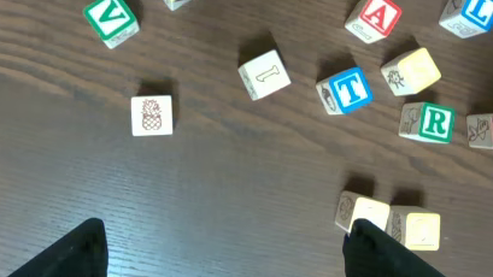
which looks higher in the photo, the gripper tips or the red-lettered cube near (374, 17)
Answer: the red-lettered cube near (374, 17)
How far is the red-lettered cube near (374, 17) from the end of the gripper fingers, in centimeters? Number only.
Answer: 28.2
